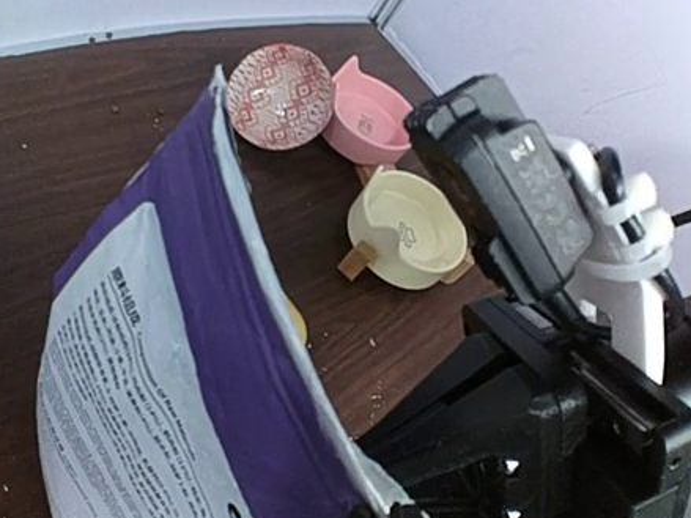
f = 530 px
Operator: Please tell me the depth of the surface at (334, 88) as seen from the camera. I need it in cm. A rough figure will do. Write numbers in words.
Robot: Fifty-five centimetres.
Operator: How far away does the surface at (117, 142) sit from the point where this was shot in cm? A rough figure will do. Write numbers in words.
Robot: Forty-nine centimetres.
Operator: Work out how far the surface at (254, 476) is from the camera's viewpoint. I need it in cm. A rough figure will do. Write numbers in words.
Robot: Eleven centimetres.
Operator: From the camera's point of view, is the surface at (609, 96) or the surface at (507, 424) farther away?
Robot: The surface at (609, 96).
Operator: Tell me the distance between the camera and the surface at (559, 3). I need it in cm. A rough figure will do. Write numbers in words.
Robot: Sixty-seven centimetres.
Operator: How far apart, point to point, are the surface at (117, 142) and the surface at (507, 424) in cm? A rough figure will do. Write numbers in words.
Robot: Forty-eight centimetres.
